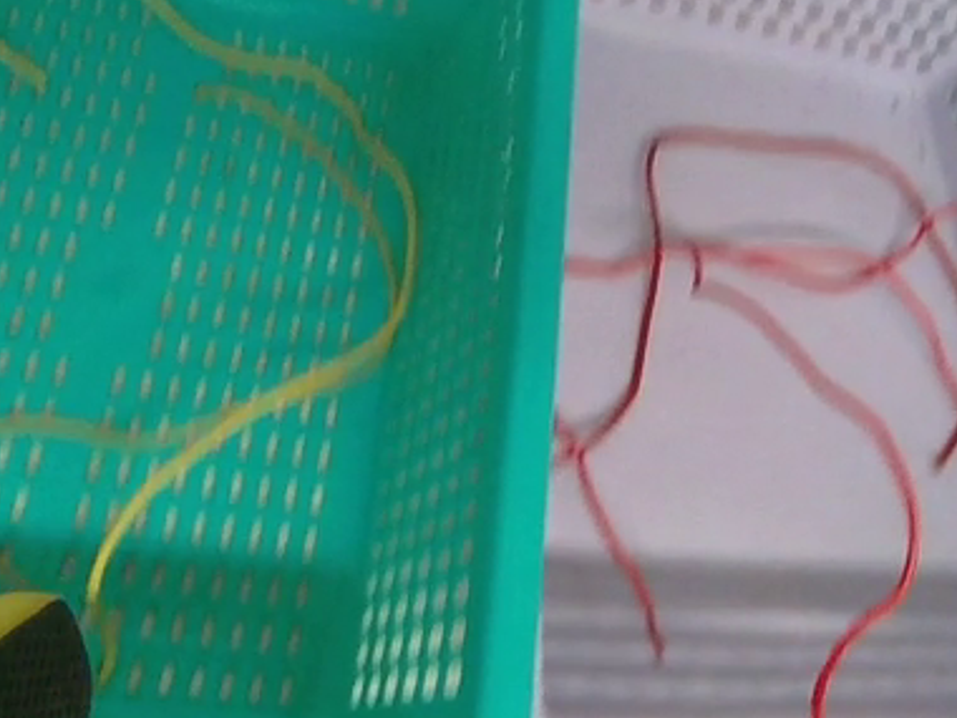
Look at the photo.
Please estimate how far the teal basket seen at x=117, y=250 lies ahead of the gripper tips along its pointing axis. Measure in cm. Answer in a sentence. Depth-wise, along the approach, the teal basket seen at x=117, y=250 lies in front of the fingers by 25 cm.
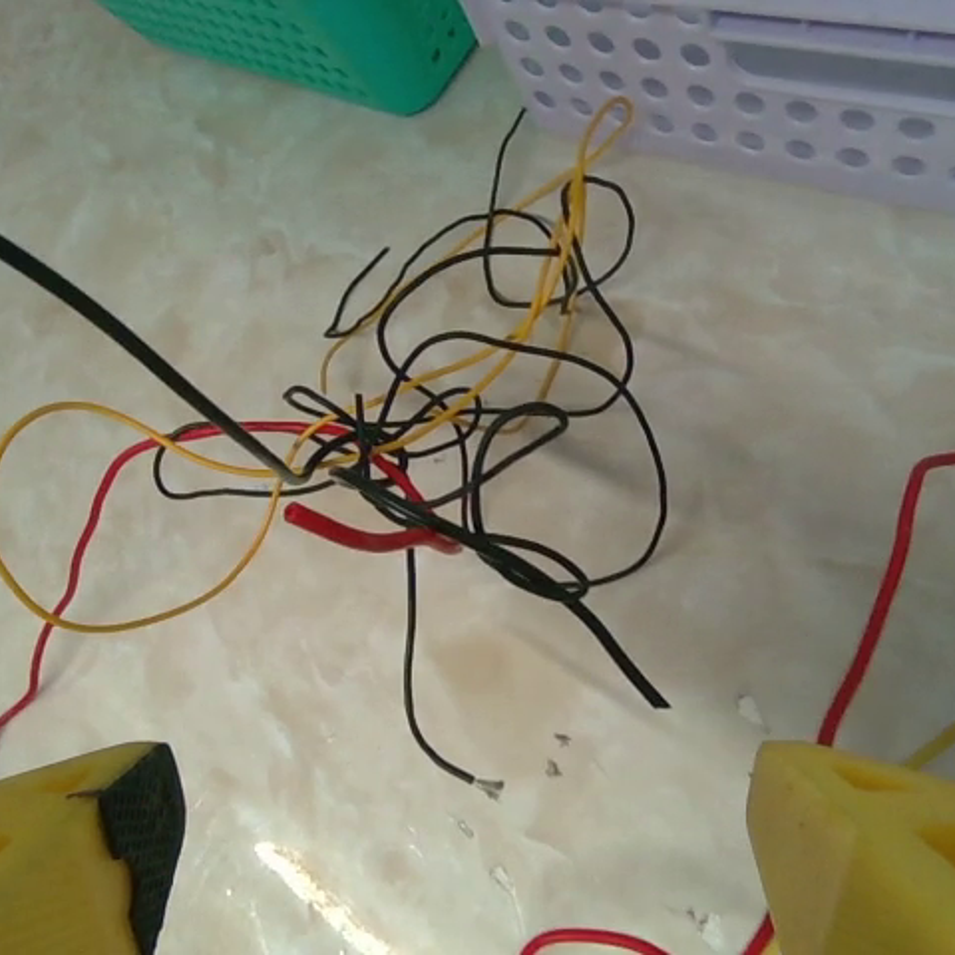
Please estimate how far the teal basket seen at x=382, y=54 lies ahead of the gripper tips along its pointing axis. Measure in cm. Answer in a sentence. Depth-wise, along the approach, the teal basket seen at x=382, y=54 lies in front of the fingers by 25 cm.
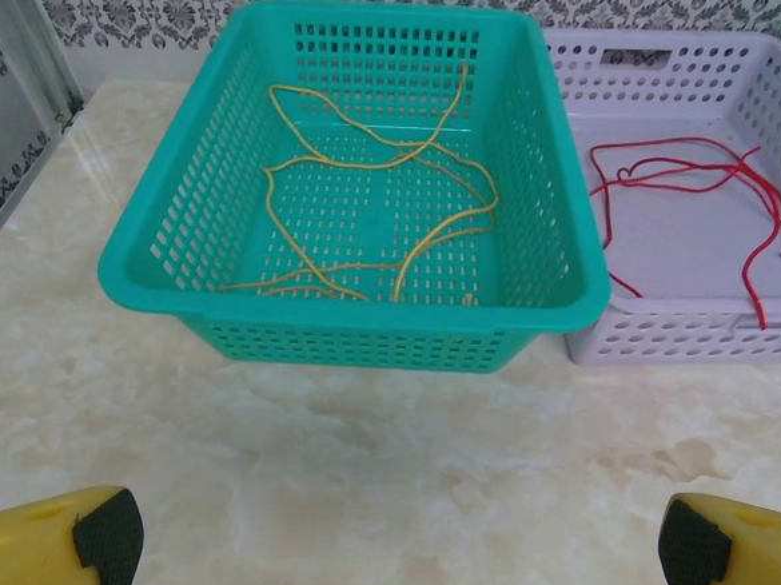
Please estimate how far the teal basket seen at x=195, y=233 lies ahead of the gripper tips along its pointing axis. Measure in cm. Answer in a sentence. Depth-wise, along the approach, the teal basket seen at x=195, y=233 lies in front of the fingers by 26 cm.
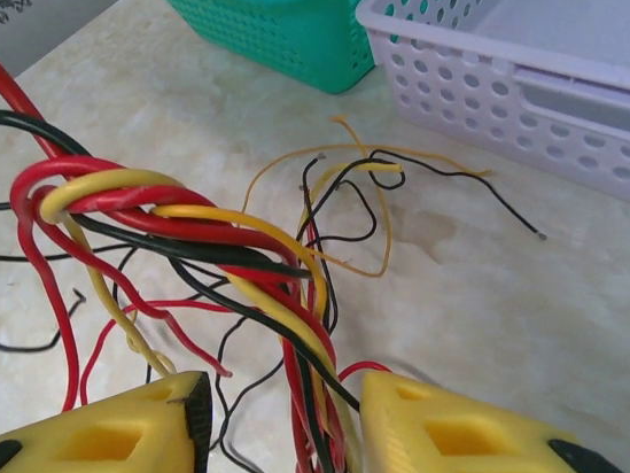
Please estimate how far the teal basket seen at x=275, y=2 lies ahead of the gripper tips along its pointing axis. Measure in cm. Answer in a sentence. Depth-wise, along the approach, the teal basket seen at x=275, y=2 lies in front of the fingers by 19 cm.
